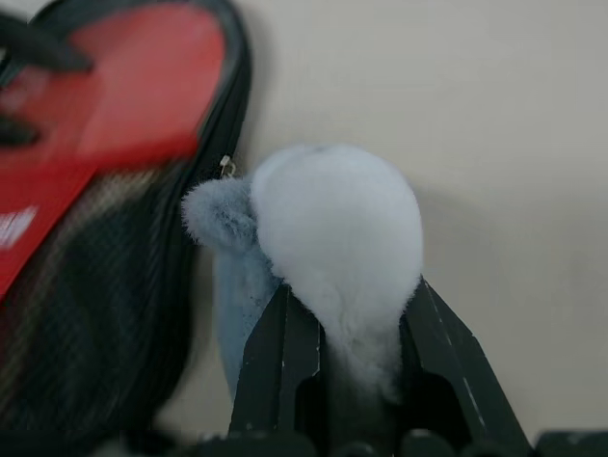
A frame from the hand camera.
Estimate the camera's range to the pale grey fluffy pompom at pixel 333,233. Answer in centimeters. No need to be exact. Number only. 7
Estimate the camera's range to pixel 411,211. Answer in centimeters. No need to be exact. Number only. 7
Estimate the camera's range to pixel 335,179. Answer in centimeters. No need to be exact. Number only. 7
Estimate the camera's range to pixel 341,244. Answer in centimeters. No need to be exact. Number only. 7
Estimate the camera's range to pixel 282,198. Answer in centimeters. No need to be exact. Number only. 7
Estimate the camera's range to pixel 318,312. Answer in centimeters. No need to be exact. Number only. 7
